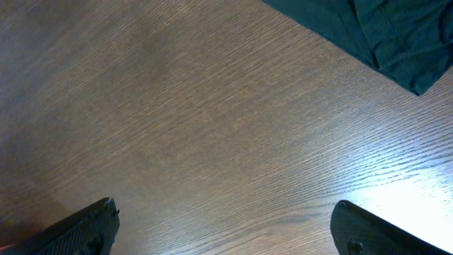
By how much, and which way, is the dark garment near [393, 32] off to the side of the gripper in cm?
Answer:
Right by 16.5 centimetres.
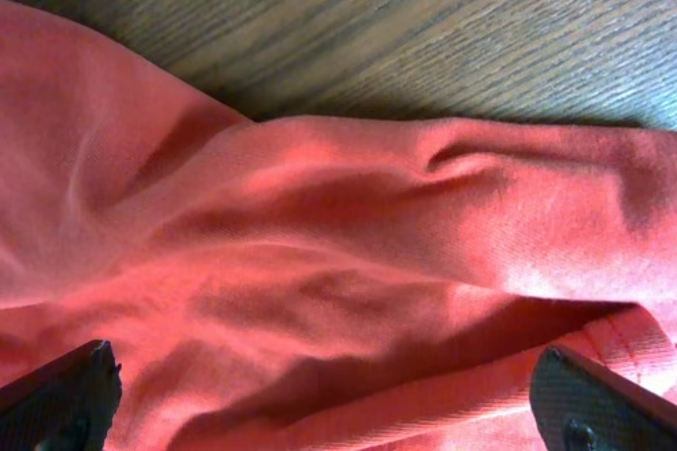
By how much, and which way, is the cloth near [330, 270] off to the side of the gripper in cm?
Answer:
Right by 0.2 centimetres.
